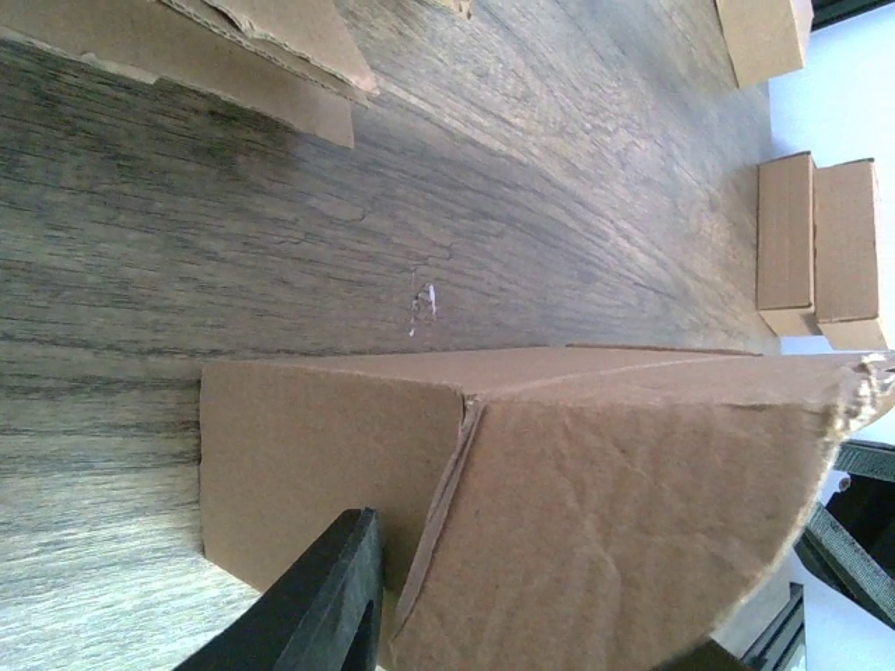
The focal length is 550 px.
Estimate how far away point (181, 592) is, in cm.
13.7
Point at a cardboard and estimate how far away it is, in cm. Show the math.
Location: (785, 287)
Edge pixels: (783, 159), (788, 335)
Size in the image = √((788 − 783)² + (335 − 159)²) = 176 px
Physical size ≈ 19.8 cm
Distance = focal length × physical size / size in the image = 550 × 19.8 / 176 = 61.9 cm
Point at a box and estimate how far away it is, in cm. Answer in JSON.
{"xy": [582, 502], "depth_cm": 7.0}
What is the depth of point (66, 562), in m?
0.12
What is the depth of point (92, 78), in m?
0.13
